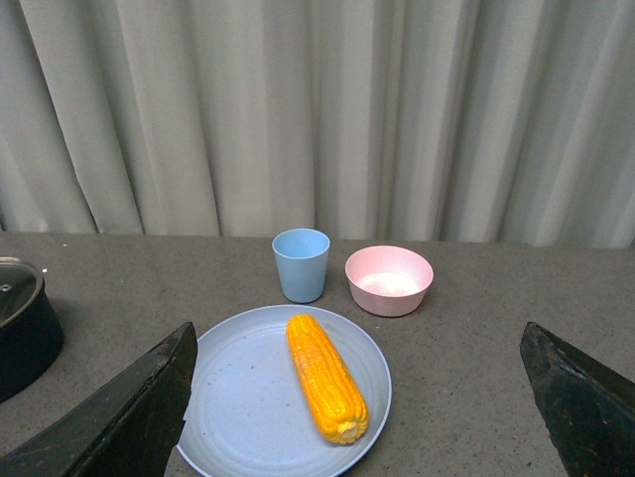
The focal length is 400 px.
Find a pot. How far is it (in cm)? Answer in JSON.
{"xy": [25, 339], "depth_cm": 42.8}
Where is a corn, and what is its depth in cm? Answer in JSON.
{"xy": [326, 378], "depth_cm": 38.0}
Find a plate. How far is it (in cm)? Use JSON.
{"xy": [239, 398], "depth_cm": 41.1}
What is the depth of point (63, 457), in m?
0.060
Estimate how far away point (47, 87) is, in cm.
57.8
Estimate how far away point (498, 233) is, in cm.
72.3
